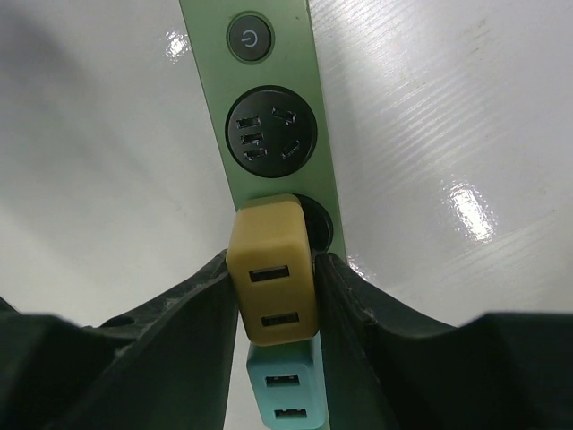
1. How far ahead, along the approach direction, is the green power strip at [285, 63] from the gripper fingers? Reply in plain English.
The remaining forward travel before the fingers are even with the green power strip at [285, 63] is 4.4cm.
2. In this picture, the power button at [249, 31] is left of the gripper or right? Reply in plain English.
To center on the power button at [249, 31], the arm must translate left.
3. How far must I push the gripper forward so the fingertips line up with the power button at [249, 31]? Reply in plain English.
Along the tool axis, the power button at [249, 31] sits beyond the tool tip by 4.8cm.
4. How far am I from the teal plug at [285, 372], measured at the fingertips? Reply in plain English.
Right now, the teal plug at [285, 372] is 4.5cm from the gripper tips.
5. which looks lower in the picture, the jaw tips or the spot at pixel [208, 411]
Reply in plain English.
The spot at pixel [208, 411] is lower in the picture.
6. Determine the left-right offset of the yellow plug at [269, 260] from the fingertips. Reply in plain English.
Measured sideways from the fingers, the position of the yellow plug at [269, 260] is 0.2cm to the left.
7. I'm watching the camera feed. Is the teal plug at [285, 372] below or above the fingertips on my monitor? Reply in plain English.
In the image, the teal plug at [285, 372] is below the fingertips.
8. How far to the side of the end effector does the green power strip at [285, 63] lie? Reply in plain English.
Measured sideways from the fingers, the position of the green power strip at [285, 63] is 0.3cm to the right.
